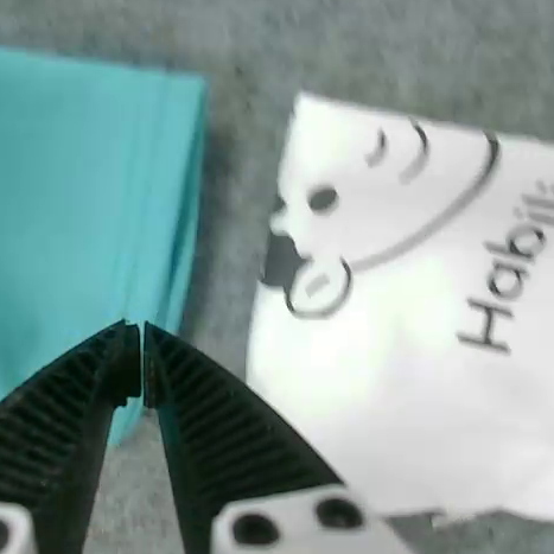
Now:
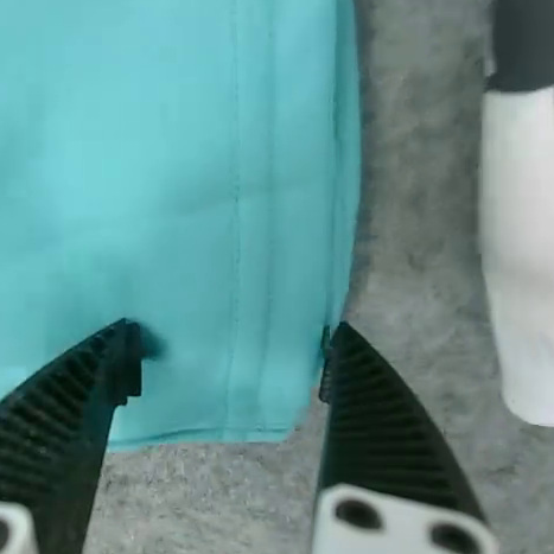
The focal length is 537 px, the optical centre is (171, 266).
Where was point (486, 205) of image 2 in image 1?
[249, 340]
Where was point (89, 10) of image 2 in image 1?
[64, 181]
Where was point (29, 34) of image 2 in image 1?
[27, 183]
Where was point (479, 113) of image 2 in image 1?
[256, 290]
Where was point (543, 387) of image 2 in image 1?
hidden
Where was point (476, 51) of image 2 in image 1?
[258, 259]
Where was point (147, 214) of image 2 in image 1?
[64, 295]
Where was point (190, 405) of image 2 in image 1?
hidden
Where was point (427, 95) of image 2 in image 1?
[231, 274]
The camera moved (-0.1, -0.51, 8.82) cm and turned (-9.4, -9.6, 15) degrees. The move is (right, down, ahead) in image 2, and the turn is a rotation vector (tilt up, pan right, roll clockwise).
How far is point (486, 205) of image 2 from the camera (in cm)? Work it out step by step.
In image 1: (249, 340)
Lens distortion: small
With the camera's turn undone = (249, 340) rotated by (9.4, 9.6, -15) degrees = (348, 218)
Parallax in x = 348 − 486 = -138 px
Pixels from centre = 348 − 171 = 177 px
Depth = (focal length × move right − pixels from centre × move ahead) / parallax = (537 × (-0.1) − 177 × 8.82) / (-138) = (-53.7 − 1561.14) / (-138) = -1614.84 / (-138) = 11.7 cm
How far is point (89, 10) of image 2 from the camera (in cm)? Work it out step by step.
In image 1: (64, 181)
Lens distortion: small
With the camera's turn undone = (64, 181) rotated by (9.4, 9.6, -15) degrees = (122, 111)
Parallax in y = 111 − 10 = 101 px
Pixels from centre = 111 − 266 = -155 px
Depth = (focal length × move down − pixels from centre × move ahead) / parallax = (537 × (-0.51) − (-155) × 8.82) / 101 = (-273.87 − (-1367.1)) / 101 = 1093.23 / 101 = 10.8 cm
